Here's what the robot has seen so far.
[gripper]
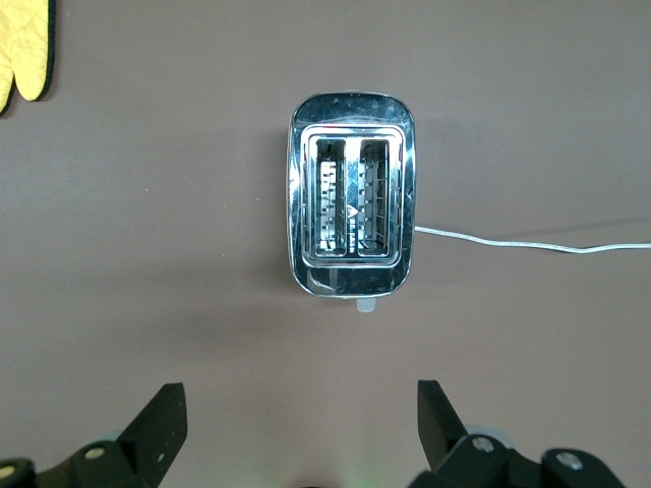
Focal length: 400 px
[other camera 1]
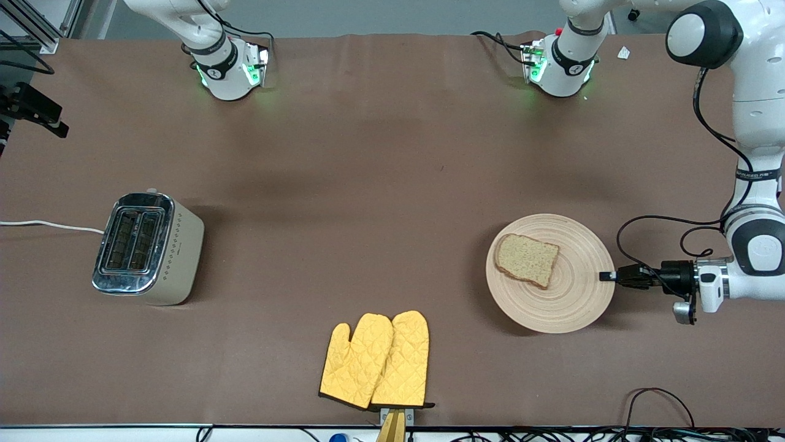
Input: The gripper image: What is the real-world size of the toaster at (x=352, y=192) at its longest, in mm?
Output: Around 246 millimeters
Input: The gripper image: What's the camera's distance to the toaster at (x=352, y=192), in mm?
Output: Around 477 millimeters
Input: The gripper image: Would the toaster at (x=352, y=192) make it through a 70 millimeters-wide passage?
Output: Nope
